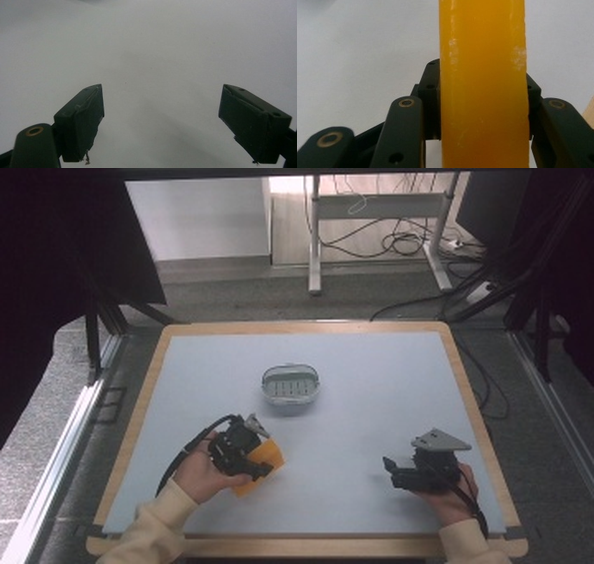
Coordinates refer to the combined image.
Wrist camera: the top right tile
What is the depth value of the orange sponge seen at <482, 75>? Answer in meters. 0.072 m
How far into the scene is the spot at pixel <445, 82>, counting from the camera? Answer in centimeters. 7.5 cm
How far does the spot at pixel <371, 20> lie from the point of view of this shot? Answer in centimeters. 17.0 cm
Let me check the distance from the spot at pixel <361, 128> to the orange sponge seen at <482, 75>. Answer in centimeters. 12.9 cm
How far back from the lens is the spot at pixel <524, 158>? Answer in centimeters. 7.3 cm
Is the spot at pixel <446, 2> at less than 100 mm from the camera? yep
